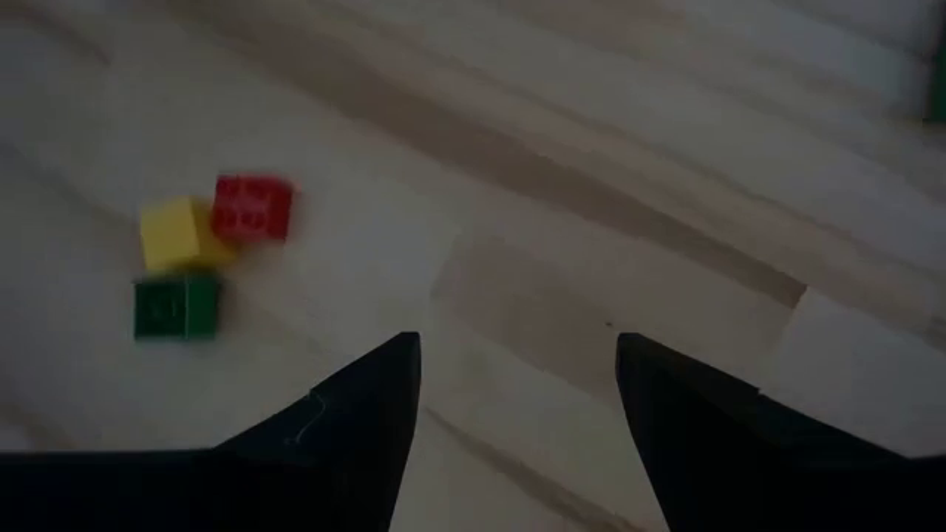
### Viewing the camera frame through a mirror by mistake, on which side of the gripper would the small yellow block at (182, 244) seem to be, left or right?
Right

### Gripper yanks the small yellow block at (182, 244) sideways, camera view: which way does it go, left or right?
Right

### Which half of the picture (left or right) would you mask so that the green block at (175, 297) stays visible?
Right

